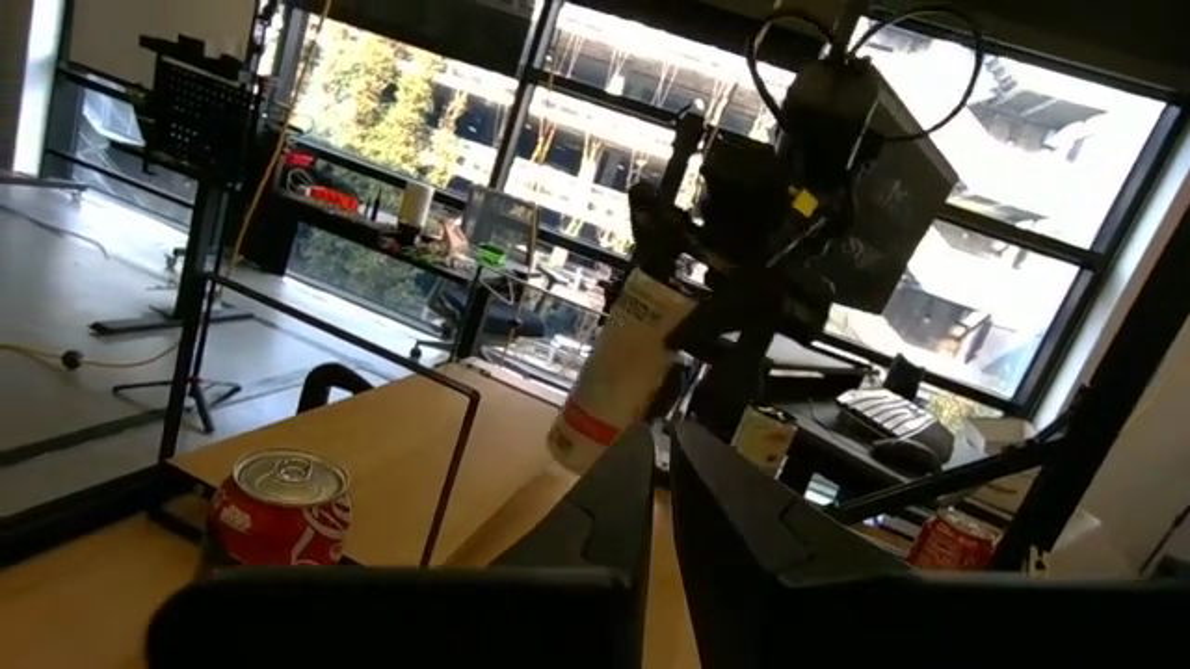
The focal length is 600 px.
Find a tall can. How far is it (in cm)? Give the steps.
Pixel: (629, 361)
Edge pixels: (575, 471), (667, 287)
Size in the image = √((667 − 575)² + (471 − 287)²) = 206 px
Physical size ≈ 14.7 cm
Depth = focal length × physical size ÷ size in the image = 600 × 14.7 ÷ 206 = 42.8 cm
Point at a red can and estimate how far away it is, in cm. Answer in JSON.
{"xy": [956, 539], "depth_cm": 58.8}
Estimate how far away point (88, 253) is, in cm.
328.1
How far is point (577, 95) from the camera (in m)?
3.280
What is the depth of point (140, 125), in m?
2.278
